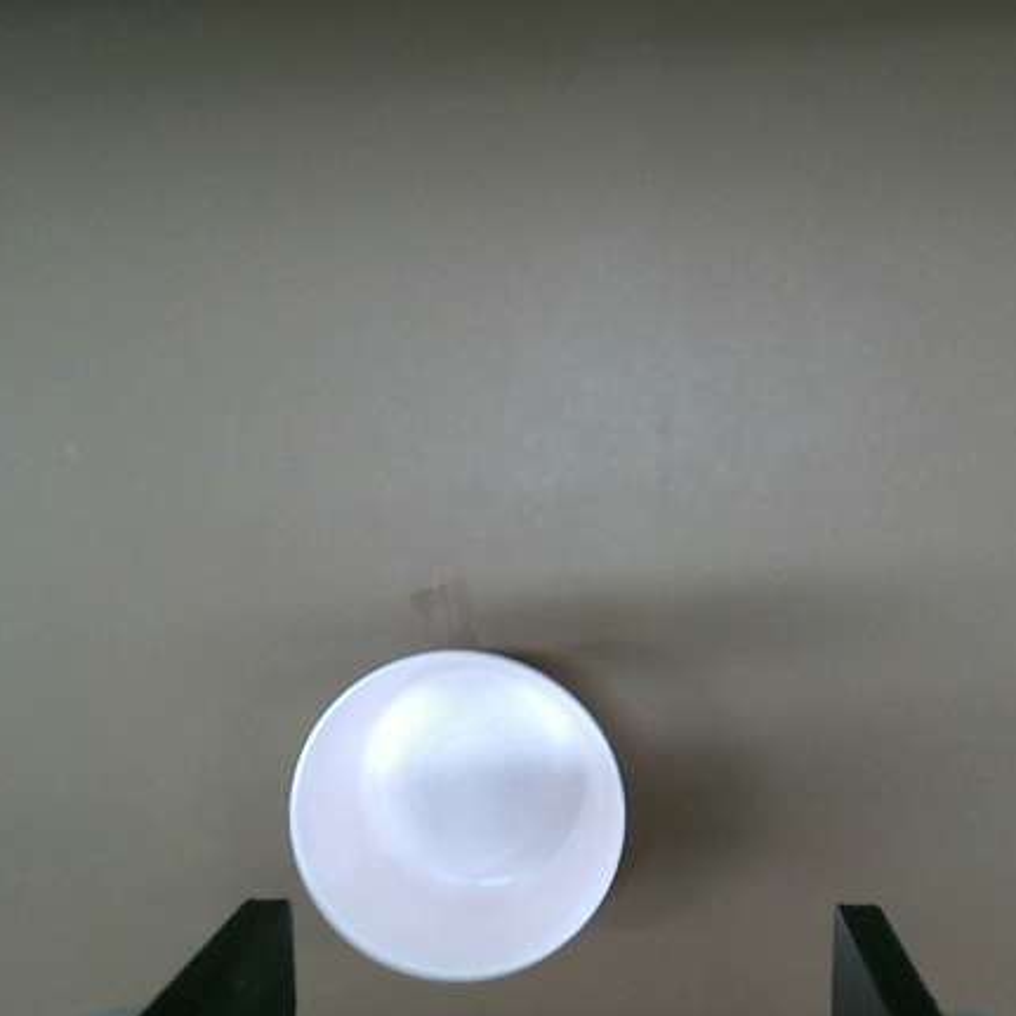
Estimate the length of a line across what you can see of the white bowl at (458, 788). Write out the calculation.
True size ≈ 12.1 cm
Edges: (291, 815), (623, 815)
Size in pixels = 623 − 291 = 332 px
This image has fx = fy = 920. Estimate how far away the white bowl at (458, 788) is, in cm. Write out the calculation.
Depth = focal length × true size ÷ size in pixels = 920 × 12.1 ÷ 332 = 33.5 cm
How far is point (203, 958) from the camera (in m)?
0.127
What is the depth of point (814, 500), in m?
0.358
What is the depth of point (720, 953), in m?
0.369
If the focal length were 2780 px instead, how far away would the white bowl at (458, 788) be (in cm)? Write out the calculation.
Depth = focal length × true size ÷ size in pixels = 2780 × 12.1 ÷ 332 = 101.3 cm
